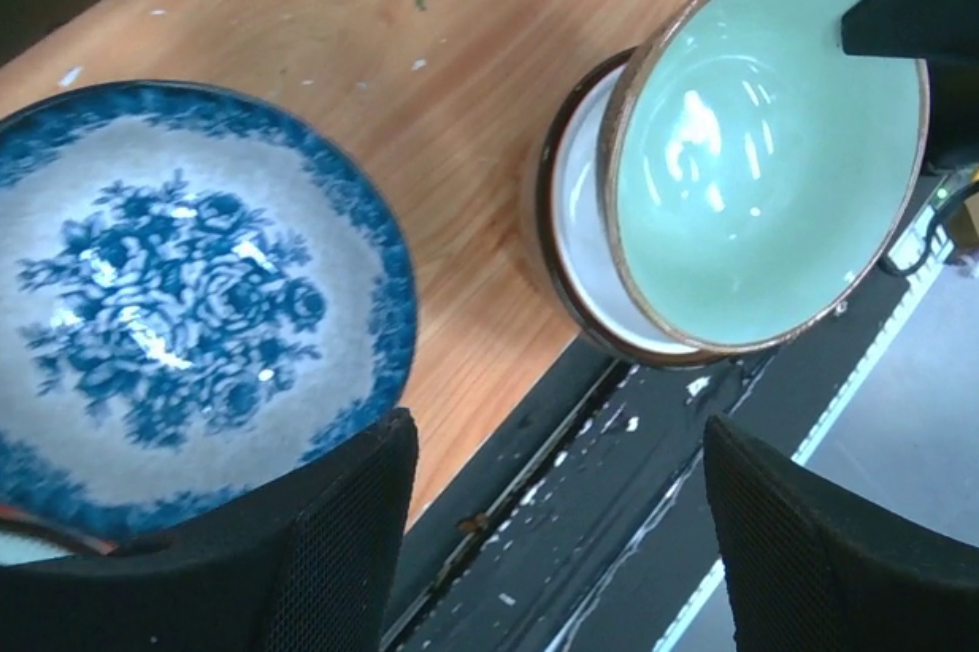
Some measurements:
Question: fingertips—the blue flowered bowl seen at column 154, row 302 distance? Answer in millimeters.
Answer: 142

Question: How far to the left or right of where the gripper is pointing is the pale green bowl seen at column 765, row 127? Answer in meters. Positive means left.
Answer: -0.069

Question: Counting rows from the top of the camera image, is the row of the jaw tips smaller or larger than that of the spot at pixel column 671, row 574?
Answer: smaller

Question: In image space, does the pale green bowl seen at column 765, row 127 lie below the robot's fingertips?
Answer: no

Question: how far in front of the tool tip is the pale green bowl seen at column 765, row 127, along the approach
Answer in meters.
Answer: 0.128

